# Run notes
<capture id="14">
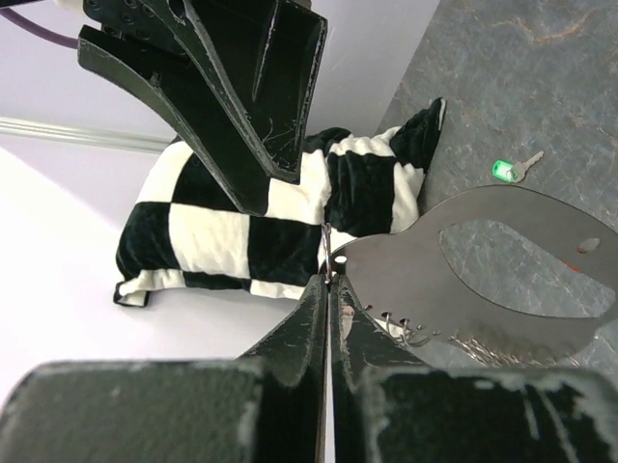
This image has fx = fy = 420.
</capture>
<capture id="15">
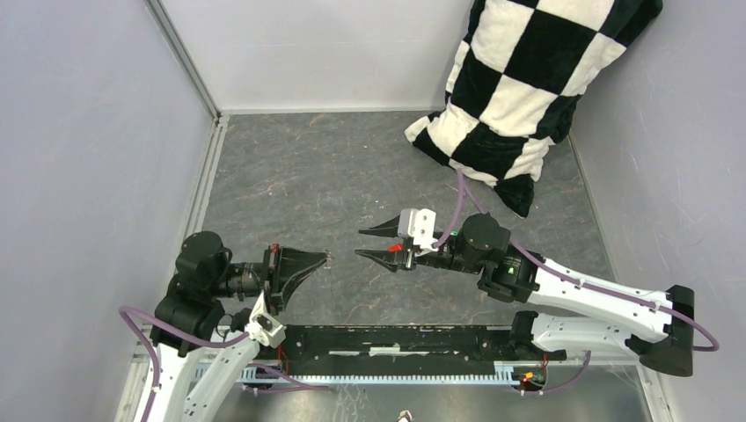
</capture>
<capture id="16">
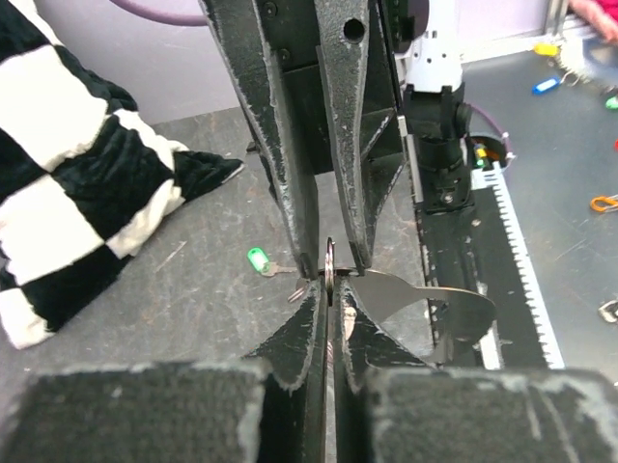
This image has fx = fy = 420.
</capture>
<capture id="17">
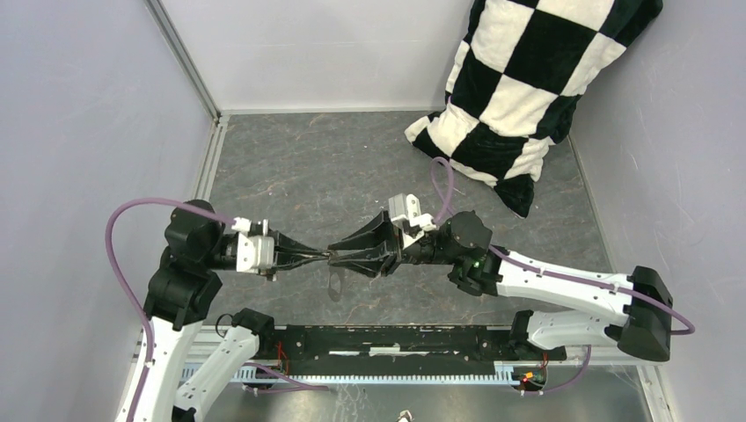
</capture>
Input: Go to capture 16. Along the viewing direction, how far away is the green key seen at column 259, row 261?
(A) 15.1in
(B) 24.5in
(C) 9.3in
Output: B
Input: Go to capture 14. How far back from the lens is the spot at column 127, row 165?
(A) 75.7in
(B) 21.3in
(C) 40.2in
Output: C
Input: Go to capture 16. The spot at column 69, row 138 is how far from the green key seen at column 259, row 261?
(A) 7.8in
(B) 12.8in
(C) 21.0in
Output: B
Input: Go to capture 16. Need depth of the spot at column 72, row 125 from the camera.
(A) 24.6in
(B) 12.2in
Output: A
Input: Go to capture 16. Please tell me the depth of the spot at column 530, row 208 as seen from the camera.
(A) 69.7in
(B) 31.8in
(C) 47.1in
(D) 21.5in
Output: D
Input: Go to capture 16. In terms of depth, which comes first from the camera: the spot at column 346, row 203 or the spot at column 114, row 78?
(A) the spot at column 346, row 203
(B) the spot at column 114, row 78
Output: A
